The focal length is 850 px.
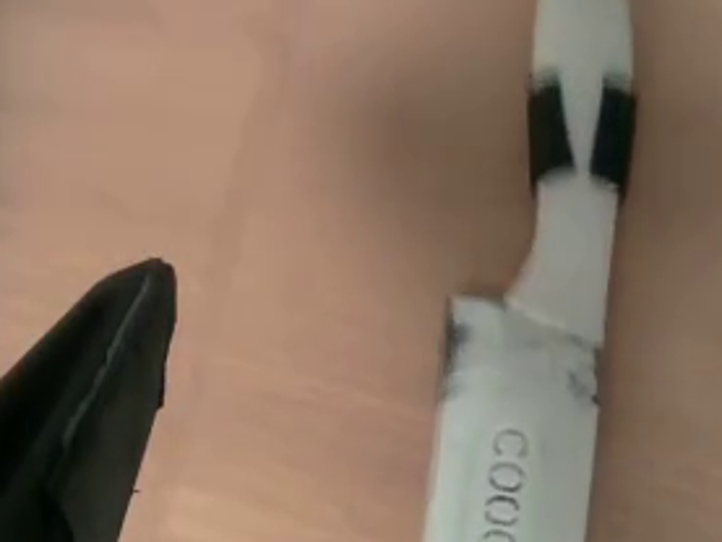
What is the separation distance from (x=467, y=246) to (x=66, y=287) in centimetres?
14.2

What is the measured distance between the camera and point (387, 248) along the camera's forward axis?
289mm

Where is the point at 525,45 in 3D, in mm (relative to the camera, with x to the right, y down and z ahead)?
(58, -79, 298)

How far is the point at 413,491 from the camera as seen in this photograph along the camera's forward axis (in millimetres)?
264

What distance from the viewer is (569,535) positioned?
0.781ft

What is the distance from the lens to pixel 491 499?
244 mm

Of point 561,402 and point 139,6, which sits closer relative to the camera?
point 561,402

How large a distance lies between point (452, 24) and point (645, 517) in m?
0.181

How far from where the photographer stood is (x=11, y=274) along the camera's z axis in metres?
0.316

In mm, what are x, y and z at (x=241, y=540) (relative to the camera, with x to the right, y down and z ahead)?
(-38, 86, 272)

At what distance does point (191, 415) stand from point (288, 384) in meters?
0.034

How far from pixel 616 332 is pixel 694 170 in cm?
6.0

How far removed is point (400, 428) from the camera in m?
0.271

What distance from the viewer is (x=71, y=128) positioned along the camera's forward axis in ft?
1.081

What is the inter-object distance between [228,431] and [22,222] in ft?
0.369

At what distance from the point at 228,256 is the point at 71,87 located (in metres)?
0.096

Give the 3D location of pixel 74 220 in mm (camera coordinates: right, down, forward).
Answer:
(-102, -18, 317)

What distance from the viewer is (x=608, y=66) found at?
10.78 inches

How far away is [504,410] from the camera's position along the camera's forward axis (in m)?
0.249
